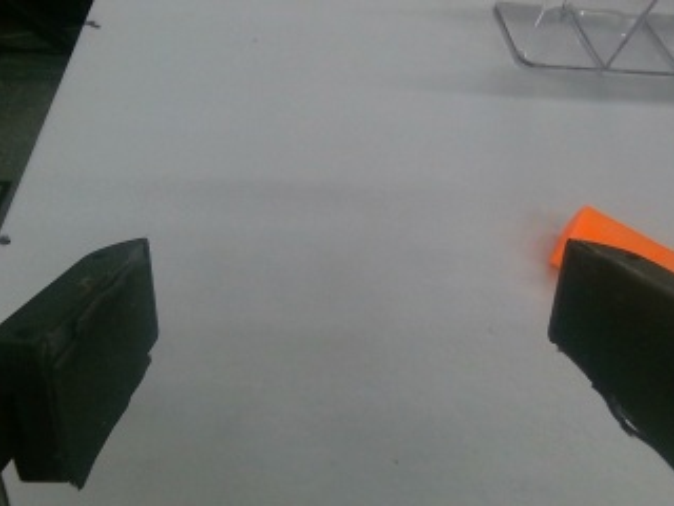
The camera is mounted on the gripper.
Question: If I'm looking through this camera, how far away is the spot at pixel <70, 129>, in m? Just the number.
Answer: 0.172

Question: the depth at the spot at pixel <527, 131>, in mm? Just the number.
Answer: 205

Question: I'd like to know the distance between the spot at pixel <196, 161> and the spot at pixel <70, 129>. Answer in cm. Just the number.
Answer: 5.3

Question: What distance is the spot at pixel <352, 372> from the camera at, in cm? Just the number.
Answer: 13.5

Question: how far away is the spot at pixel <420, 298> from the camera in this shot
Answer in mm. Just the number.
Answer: 152

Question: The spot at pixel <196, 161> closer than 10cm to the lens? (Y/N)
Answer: N

